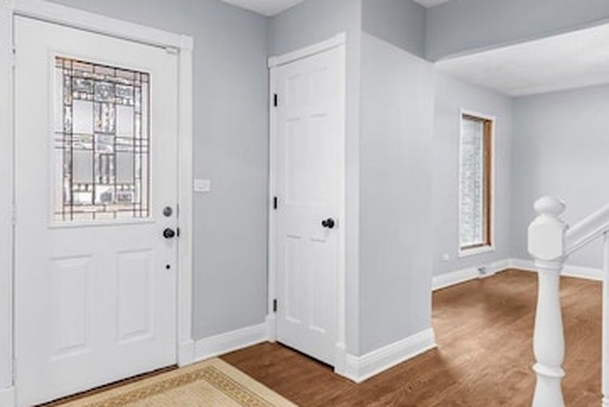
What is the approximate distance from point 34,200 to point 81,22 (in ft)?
3.47

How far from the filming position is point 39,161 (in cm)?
228

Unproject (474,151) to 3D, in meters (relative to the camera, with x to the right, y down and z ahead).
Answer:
(2.35, -0.75, 6.20)

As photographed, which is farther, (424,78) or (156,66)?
(424,78)

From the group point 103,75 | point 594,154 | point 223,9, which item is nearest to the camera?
point 103,75

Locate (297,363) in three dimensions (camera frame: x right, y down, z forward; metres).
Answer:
(-0.06, 1.11, 3.06)

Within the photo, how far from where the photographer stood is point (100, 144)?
2.52 meters

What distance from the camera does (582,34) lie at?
3.89 m

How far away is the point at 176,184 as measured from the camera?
2.86 metres

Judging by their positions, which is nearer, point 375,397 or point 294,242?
point 375,397

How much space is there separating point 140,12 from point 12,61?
33.0 inches

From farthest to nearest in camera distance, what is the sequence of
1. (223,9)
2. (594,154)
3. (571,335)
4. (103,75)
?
(594,154) > (571,335) > (223,9) > (103,75)

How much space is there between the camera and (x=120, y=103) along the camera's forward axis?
8.50ft

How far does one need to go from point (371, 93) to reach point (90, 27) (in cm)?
180

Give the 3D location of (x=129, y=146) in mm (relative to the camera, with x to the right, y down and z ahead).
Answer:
(-1123, -367, 2642)

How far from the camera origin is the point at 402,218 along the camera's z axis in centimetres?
322

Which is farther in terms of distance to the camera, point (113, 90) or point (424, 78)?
point (424, 78)

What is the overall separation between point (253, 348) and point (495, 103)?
4953 mm

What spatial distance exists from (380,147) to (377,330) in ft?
4.06

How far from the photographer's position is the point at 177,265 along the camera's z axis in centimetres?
289

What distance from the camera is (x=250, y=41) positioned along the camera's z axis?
3248 mm

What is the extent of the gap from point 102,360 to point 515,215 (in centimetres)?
600

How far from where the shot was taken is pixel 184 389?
2611 mm
